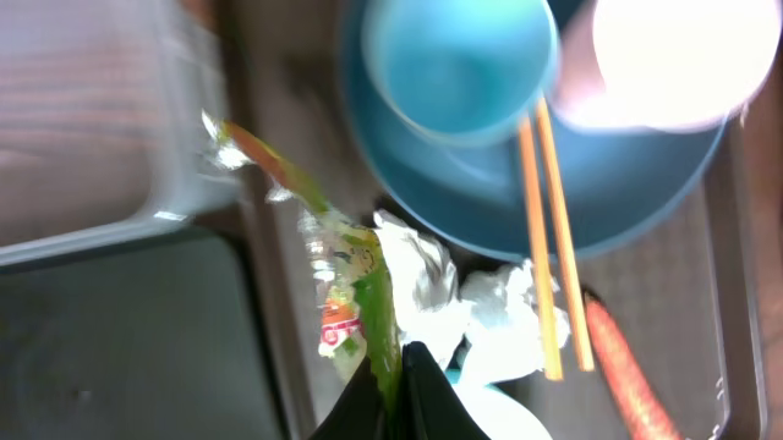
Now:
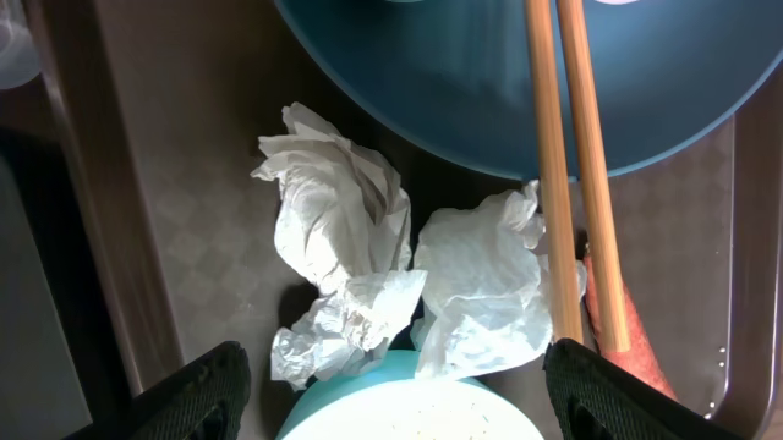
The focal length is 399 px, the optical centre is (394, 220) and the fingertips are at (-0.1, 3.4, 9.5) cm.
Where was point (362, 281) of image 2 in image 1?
[427, 320]
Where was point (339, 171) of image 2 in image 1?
[411, 251]
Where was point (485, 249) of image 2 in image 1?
[500, 301]
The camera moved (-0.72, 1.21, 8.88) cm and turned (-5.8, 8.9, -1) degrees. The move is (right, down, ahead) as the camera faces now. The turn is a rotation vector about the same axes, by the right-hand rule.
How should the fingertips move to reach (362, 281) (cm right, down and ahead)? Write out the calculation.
Match in image 1: (427, 320)
Lens distortion: small
Corrected for the turn = (427, 320) rotated by (5.8, -8.9, 1) degrees = (363, 278)
Disparity in y = 278 - 281 = -3 px, too small to triangulate
Depth by eye: about 13.7 cm
Right of the camera = (x - centre x) * depth / focal length = (362 - 394) * 13.7 / 399 = -1.1 cm
Down from the camera = (y - centre y) * depth / focal length = (281 - 220) * 13.7 / 399 = 2.1 cm
Offset = (right, down, depth) - fingertips = (-1.1, 2.1, 13.7) - (-0.1, 3.4, 9.5) = (-1.0, -1.3, 4.2) cm
Would closing now pinch that exact spot? no
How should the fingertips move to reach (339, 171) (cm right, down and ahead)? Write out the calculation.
Match in image 1: (411, 251)
Lens distortion: small
Corrected for the turn = (411, 251) rotated by (5.8, -8.9, 1) degrees = (349, 210)
Disparity in y = 210 - 171 = 39 px
Pixels from centre = 210 - 220 = -10 px
Depth = (focal length * move down - pixels from centre * move ahead) / disparity = (399 * 1.21 - (-10) * 8.88) / 39 = (482.79 - (-88.8)) / 39 = 571.59 / 39 = 14.7 cm
Right of the camera = (x - centre x) * depth / focal length = (339 - 394) * 14.7 / 399 = -2.0 cm
Down from the camera = (y - centre y) * depth / focal length = (171 - 220) * 14.7 / 399 = -1.8 cm
Offset = (right, down, depth) - fingertips = (-2.0, -1.8, 14.7) - (-0.1, 3.4, 9.5) = (-1.9, -5.2, 5.2) cm
Would closing now pinch that exact spot? no
